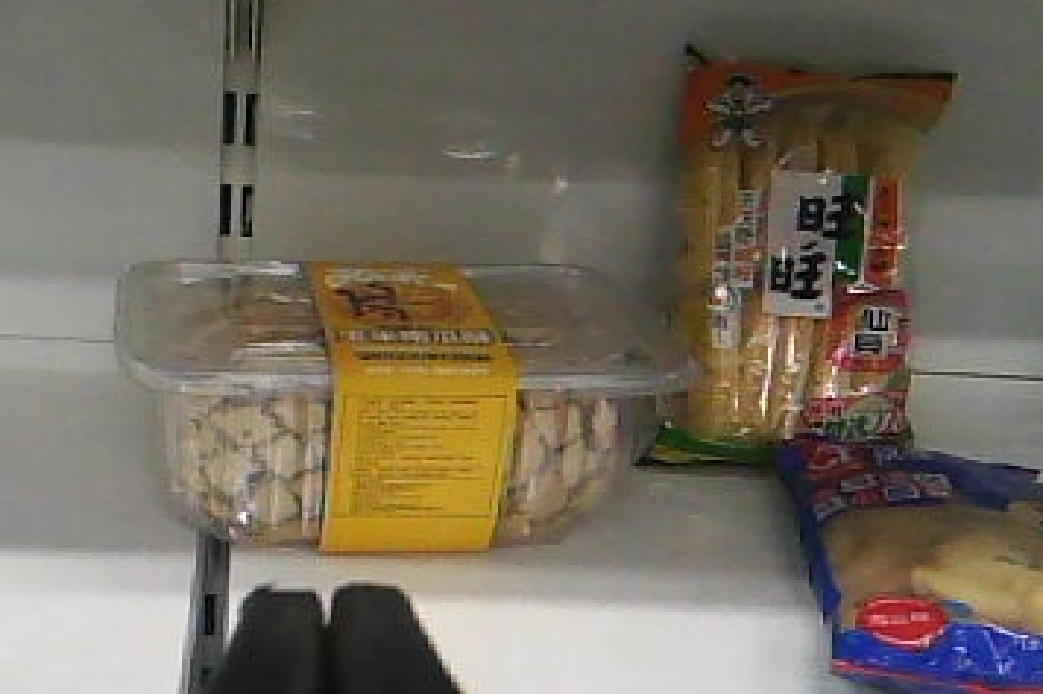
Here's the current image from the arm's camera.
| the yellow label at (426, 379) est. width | 7.0 centimeters |
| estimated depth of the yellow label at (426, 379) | 56.1 centimeters |
